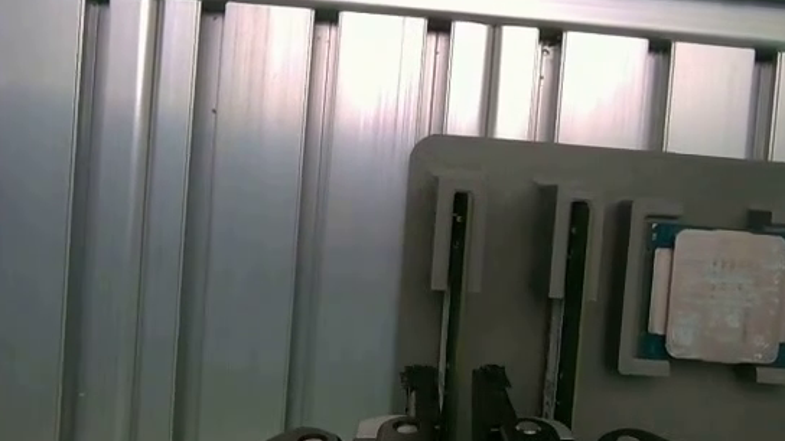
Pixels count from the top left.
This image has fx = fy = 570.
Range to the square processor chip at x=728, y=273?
7.2 in
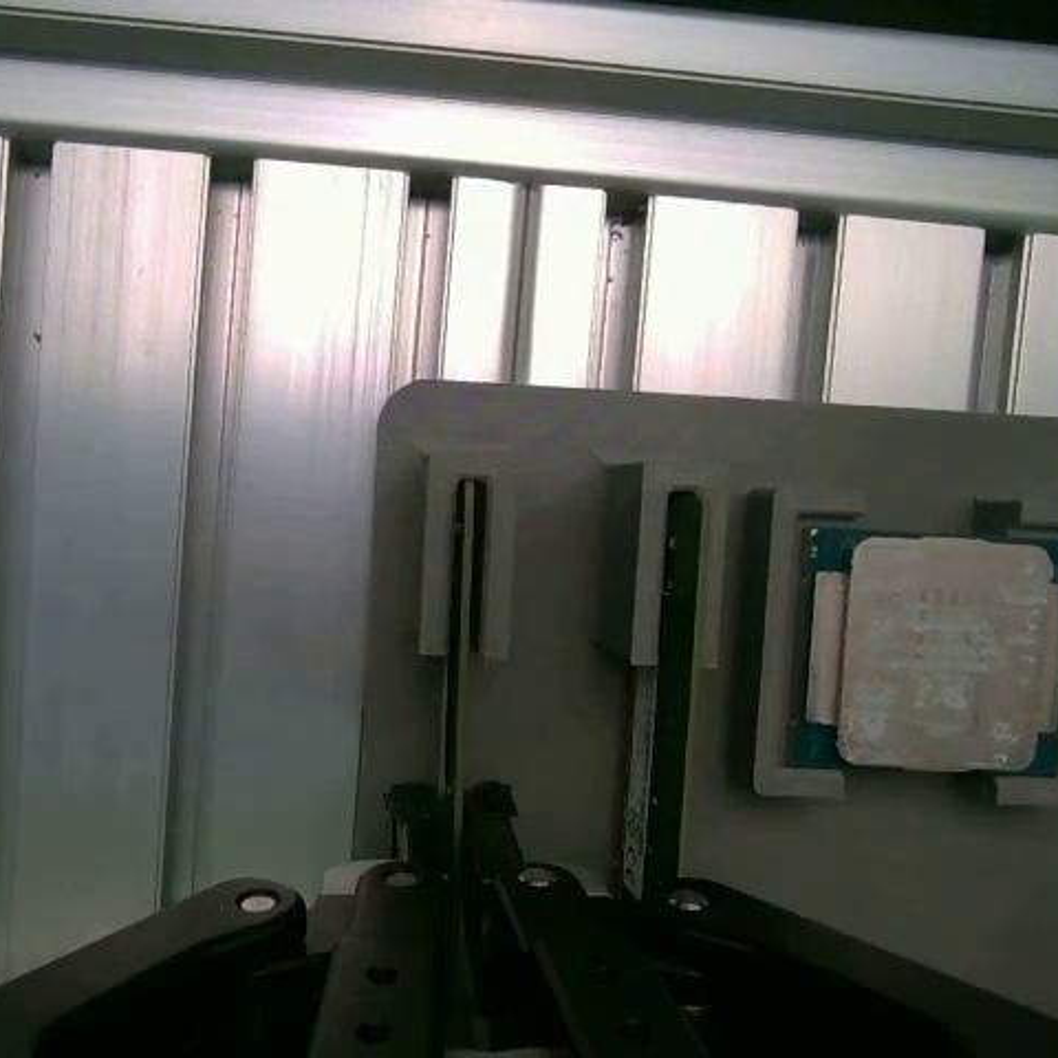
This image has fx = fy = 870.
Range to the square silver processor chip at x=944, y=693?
6.3 in
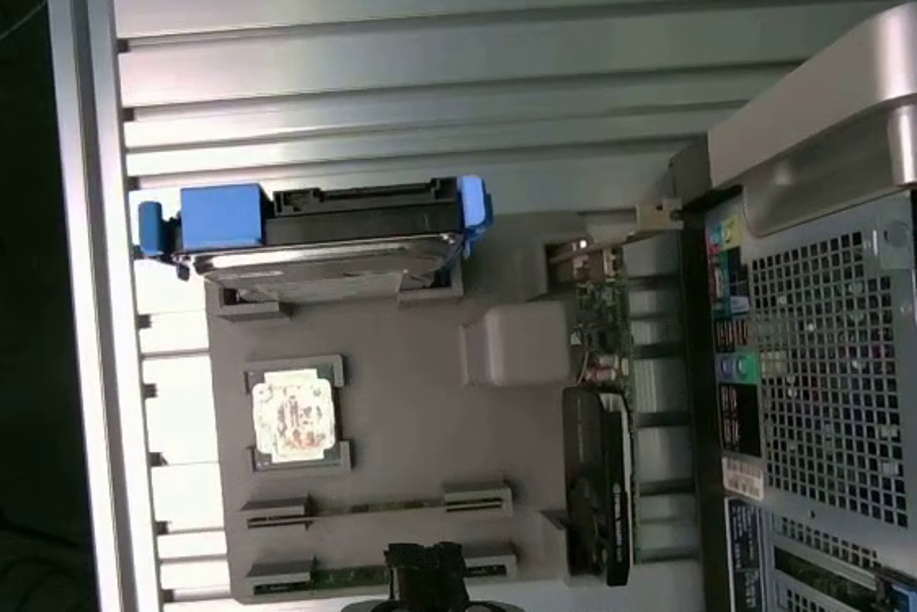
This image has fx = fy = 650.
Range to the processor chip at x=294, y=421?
13.7 in
